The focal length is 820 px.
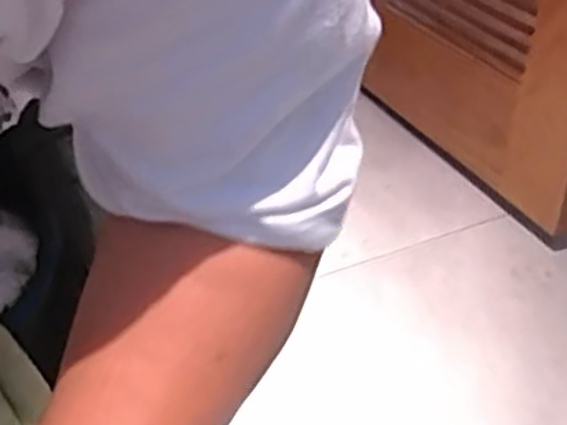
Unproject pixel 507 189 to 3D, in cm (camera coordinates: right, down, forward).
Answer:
(37.5, -4.0, 143.4)

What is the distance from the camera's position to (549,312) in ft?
4.18

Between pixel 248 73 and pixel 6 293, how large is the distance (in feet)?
0.84

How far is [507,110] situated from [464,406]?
0.54m

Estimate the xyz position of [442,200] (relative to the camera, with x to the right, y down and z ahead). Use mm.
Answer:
(271, -21, 1451)

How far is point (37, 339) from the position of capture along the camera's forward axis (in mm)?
437

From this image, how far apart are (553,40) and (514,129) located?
168mm

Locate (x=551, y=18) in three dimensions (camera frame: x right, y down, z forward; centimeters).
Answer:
(40.0, -29.4, 128.5)

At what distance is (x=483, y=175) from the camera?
1466 millimetres

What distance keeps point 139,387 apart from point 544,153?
1.18 m

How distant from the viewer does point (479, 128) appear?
1.46 m

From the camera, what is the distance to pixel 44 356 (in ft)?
1.44

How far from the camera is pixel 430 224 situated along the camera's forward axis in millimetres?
1421

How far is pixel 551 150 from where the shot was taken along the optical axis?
1.35 metres

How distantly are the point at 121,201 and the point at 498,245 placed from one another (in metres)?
1.16

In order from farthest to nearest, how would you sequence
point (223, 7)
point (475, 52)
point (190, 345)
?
point (475, 52), point (190, 345), point (223, 7)

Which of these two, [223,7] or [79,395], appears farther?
[79,395]

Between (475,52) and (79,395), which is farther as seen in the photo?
(475,52)

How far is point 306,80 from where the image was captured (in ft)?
0.87

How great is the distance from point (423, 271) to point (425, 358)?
0.19 meters

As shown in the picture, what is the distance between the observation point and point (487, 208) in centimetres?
144.6

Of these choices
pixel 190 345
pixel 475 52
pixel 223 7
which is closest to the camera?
pixel 223 7
